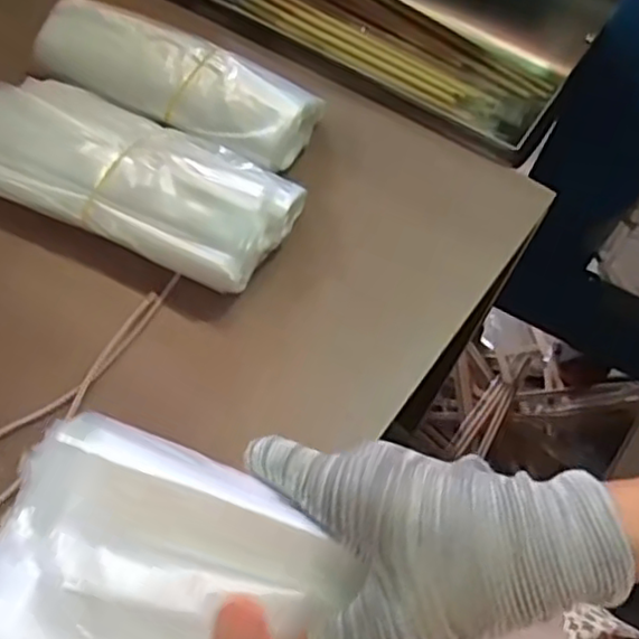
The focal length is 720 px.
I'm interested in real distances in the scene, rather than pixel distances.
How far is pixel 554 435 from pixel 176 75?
67.2 cm

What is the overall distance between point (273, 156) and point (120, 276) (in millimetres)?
132

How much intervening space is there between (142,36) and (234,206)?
6.63 inches

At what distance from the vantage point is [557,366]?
1002mm

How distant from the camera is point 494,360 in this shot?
1.022 metres

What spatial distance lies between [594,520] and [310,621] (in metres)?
0.107

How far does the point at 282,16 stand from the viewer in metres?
0.721

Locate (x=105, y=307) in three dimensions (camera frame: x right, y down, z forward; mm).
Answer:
(-132, -8, 436)

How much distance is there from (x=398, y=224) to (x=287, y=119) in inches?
4.07

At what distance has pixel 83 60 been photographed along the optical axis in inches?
19.96

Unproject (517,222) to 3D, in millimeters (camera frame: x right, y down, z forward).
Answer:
(132, -65, 501)

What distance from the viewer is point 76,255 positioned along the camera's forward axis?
453 mm

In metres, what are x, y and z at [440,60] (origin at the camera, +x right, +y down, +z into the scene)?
(0.115, -0.249, 0.717)

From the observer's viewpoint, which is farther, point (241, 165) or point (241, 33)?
point (241, 33)

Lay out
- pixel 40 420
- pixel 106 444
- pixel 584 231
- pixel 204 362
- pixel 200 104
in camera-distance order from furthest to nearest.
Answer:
pixel 584 231
pixel 200 104
pixel 204 362
pixel 40 420
pixel 106 444

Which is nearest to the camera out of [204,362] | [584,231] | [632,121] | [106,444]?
[106,444]

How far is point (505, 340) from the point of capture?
3.428ft

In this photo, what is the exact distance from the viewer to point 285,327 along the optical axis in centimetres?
45.2

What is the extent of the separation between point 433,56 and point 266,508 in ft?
1.890

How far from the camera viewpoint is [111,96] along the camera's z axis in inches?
19.89

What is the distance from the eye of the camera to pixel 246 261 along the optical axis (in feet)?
1.438

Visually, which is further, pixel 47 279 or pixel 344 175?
pixel 344 175

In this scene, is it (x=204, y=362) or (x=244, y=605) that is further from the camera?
(x=204, y=362)
